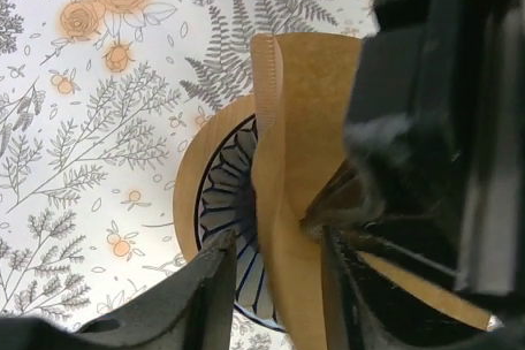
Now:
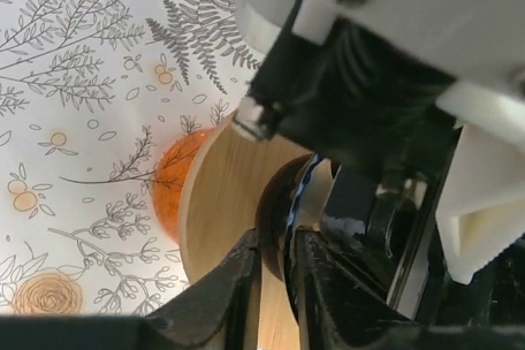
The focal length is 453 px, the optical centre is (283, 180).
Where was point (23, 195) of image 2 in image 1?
[119, 244]
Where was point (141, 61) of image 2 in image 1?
[183, 118]
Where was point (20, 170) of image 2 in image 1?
[113, 226]
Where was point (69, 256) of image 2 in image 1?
hidden
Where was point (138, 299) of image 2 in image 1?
hidden
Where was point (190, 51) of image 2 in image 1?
[222, 97]
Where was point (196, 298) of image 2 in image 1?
on the gripper
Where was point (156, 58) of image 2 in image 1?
[194, 111]
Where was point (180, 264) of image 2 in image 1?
hidden
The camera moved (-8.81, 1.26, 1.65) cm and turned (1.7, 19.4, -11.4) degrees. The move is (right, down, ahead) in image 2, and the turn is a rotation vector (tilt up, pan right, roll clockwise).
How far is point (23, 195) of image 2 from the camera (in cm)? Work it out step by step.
Same point in image 1: (119, 244)
Lens distortion: small
Corrected for the turn = (119, 244) rotated by (-1.7, -19.4, 11.4) degrees = (-102, 215)
Disparity in x = -102 - 23 = -125 px
Pixels from centre = -102 - 283 = -385 px
Depth = (focal length × move right - pixels from centre × move ahead) / disparity = (453 × (-8.81) - (-385) × 1.65) / (-125) = (-3990.93 - (-635.25)) / (-125) = -3355.68 / (-125) = 26.8 cm
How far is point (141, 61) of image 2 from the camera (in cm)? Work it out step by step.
Same point in image 1: (183, 118)
Lens distortion: small
Corrected for the turn = (183, 118) rotated by (-1.7, -19.4, 11.4) degrees = (20, 86)
Disparity in x = 20 - 141 = -121 px
Pixels from centre = 20 - 283 = -263 px
Depth = (focal length × move right - pixels from centre × move ahead) / disparity = (453 × (-8.81) - (-263) × 1.65) / (-121) = (-3990.93 - (-433.95)) / (-121) = -3556.98 / (-121) = 29.4 cm
